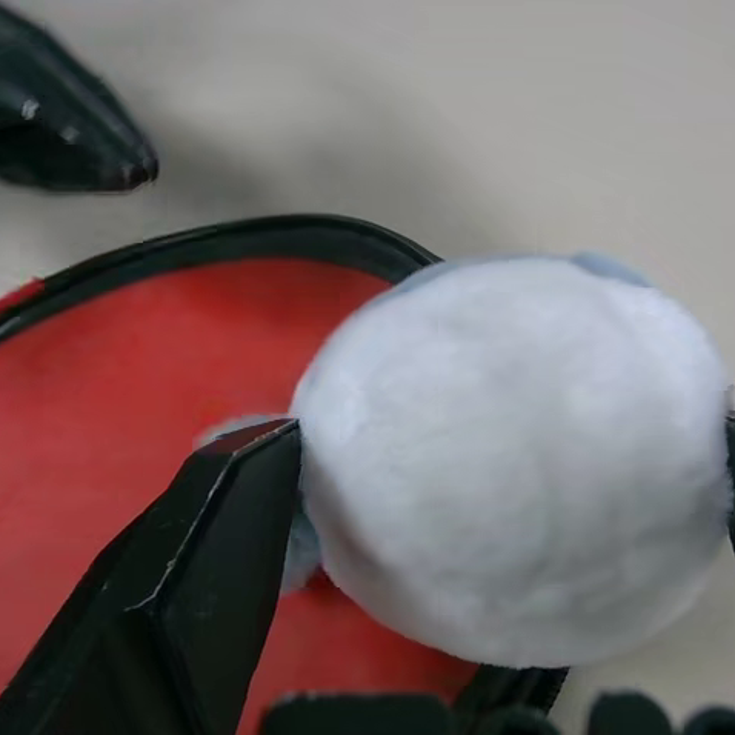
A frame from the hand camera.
**Question:** To pick up the white fluffy pompom, how wide is it across? (in centimetres) Use a full sentence.
**Answer:** The estimated width of the white fluffy pompom is 6 cm.

**Question:** distance camera the white fluffy pompom
(in centimetres) Use a full sentence.
**Answer:** From the lens, the white fluffy pompom is about 8 cm away.

